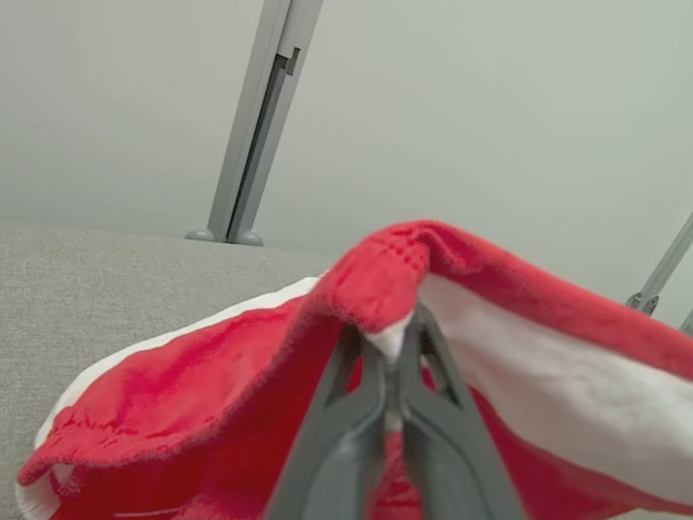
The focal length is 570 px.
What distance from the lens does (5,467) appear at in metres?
0.238

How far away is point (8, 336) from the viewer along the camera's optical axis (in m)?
0.301

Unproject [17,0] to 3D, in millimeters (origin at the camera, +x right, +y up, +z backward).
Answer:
(-316, 250, -563)

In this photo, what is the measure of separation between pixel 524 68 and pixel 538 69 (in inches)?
1.11

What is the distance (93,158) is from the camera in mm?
673

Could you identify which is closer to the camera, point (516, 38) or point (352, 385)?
point (352, 385)

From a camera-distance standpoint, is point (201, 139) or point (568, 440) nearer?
point (568, 440)

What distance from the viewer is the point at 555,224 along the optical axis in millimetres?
1039

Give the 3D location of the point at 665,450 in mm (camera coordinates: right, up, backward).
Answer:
(73, -44, -124)

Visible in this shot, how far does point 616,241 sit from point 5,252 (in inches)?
42.62

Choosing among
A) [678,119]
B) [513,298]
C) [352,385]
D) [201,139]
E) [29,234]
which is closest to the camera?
[352,385]

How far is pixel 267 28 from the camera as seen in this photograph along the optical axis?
67.4cm

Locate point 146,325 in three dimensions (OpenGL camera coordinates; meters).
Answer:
(-0.115, -0.038, -0.345)

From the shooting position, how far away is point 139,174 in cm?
70.4

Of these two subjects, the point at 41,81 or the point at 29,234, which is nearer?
the point at 29,234

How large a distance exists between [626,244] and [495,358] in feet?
3.872

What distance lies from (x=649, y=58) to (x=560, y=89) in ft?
0.623

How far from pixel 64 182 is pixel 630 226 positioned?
39.71 inches

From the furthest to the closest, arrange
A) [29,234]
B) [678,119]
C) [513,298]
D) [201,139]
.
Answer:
[678,119] → [201,139] → [29,234] → [513,298]

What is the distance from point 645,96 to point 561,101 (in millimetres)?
190

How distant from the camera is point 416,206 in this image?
886mm

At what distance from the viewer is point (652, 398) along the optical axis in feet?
0.391

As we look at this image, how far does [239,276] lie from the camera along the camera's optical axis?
1.447ft
